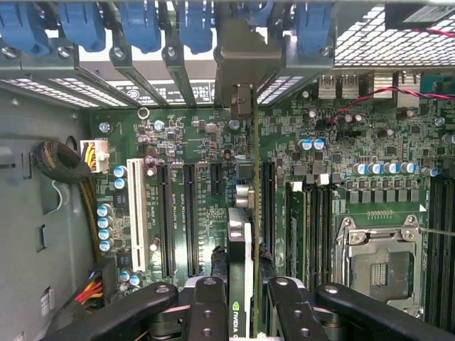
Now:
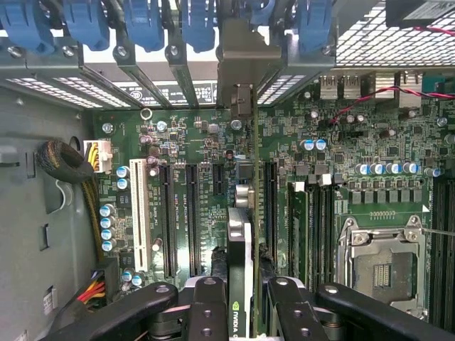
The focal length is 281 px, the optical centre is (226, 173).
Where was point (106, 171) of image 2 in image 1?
[104, 171]
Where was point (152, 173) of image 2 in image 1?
[149, 173]
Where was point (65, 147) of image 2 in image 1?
[62, 147]
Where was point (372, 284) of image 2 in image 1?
[369, 283]
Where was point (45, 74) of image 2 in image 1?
[40, 75]
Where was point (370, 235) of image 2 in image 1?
[368, 234]
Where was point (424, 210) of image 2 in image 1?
[421, 210]
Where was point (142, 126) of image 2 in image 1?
[139, 126]
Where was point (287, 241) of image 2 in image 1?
[285, 241]
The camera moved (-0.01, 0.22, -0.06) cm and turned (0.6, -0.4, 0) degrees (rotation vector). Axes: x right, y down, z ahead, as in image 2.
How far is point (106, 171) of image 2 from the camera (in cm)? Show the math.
In image 1: (104, 171)
Lens distortion: small
Without the rotation = (104, 171) rotated by (-0.6, 0.4, 0) degrees = (106, 174)
Parallax in y = 174 − 171 = 3 px, too small to triangulate
Depth ≈ 21.6 cm
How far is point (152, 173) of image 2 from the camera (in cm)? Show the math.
In image 1: (149, 173)
Lens distortion: small
Without the rotation = (149, 173) rotated by (-0.6, 0.4, 0) degrees = (151, 176)
Parallax in y = 176 − 173 = 3 px, too small to triangulate
Depth ≈ 21.0 cm
